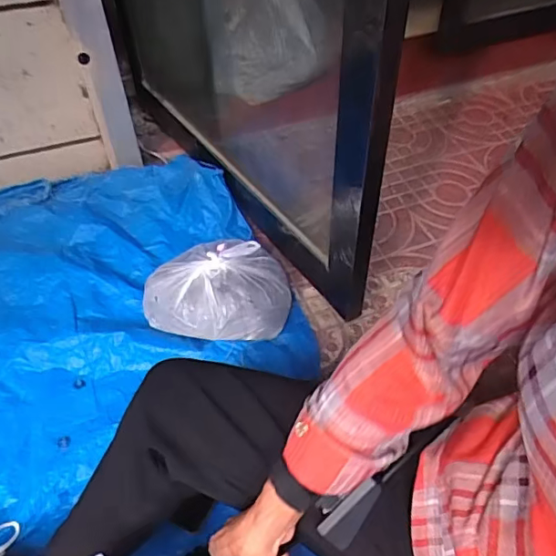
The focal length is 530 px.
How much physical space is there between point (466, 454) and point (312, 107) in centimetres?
147.8

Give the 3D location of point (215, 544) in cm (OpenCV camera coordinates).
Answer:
(-5.9, 25.2, 49.8)

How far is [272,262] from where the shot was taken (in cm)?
106.3

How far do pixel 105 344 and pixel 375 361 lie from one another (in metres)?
0.693

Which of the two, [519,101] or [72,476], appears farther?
[519,101]

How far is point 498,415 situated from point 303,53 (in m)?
1.440

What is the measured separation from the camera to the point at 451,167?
4.670 ft

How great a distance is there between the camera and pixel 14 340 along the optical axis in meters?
0.986

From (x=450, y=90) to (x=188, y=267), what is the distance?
3.806 ft

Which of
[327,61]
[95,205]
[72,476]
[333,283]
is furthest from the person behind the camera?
[327,61]

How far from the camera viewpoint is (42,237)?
1.164 m

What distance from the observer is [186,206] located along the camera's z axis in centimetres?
121.3

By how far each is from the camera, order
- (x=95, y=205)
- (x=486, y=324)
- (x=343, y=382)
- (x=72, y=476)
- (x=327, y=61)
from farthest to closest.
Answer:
(x=327, y=61) > (x=95, y=205) > (x=72, y=476) > (x=343, y=382) > (x=486, y=324)

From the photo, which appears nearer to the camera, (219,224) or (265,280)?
(265,280)

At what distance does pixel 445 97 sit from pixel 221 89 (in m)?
0.716

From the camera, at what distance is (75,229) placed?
3.880 ft

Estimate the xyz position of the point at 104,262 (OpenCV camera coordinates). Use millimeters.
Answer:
(-372, -34, 1123)

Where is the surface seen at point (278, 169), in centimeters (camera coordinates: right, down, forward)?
(0.1, -31.8, 154.7)

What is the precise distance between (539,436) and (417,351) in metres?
0.120

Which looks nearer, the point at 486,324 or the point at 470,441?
the point at 486,324

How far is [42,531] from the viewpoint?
78.0cm

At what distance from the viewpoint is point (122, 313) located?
102.7 cm

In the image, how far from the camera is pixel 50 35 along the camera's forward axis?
3.506ft
